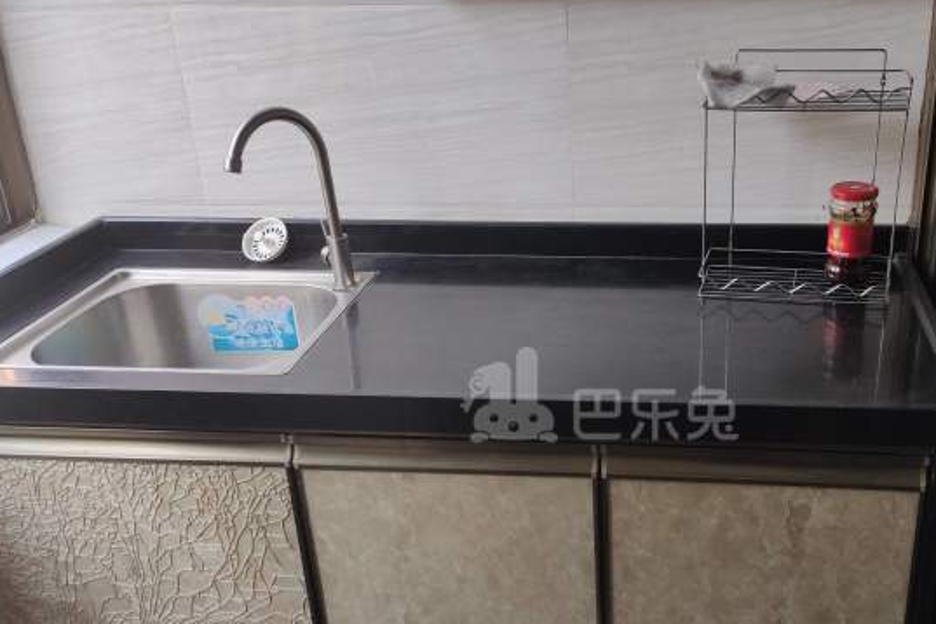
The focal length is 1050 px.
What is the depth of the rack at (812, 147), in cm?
143.9
